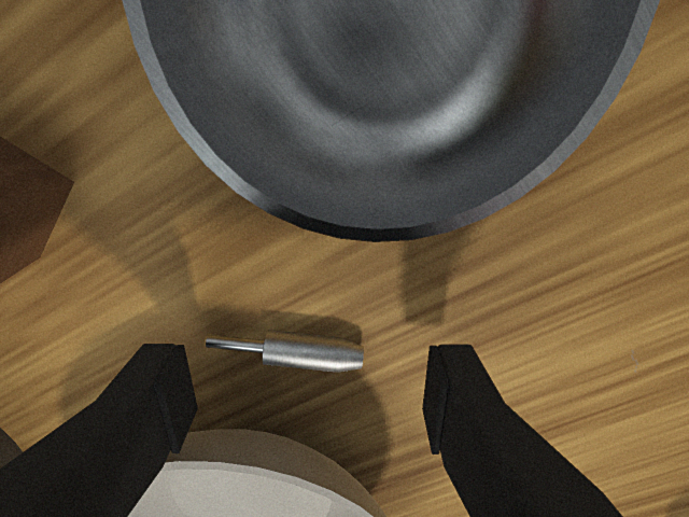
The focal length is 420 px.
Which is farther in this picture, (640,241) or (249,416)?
(249,416)

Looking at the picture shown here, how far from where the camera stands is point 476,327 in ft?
0.41

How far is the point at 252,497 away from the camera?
158mm

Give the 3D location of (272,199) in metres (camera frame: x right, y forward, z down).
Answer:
(-0.014, 0.084, -0.012)

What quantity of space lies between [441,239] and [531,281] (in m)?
0.03

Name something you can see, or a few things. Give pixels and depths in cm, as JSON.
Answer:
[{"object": "plug", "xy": [296, 350], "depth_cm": 12.0}, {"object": "bowl", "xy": [385, 100], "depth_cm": 9.4}]

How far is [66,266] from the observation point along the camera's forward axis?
120 mm

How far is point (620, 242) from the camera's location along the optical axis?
112 millimetres

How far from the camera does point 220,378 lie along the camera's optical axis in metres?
0.14

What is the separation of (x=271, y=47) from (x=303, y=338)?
0.250ft

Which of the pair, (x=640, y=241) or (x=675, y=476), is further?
(x=675, y=476)

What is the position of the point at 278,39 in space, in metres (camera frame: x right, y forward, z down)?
(-0.014, 0.089, -0.047)

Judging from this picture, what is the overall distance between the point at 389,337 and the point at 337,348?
1.8cm

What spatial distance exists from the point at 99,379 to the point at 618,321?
0.543 feet

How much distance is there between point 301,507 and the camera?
160mm

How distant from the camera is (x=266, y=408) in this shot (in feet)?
0.47

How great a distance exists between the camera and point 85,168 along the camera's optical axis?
107 millimetres

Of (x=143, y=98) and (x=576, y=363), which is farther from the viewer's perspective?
(x=576, y=363)
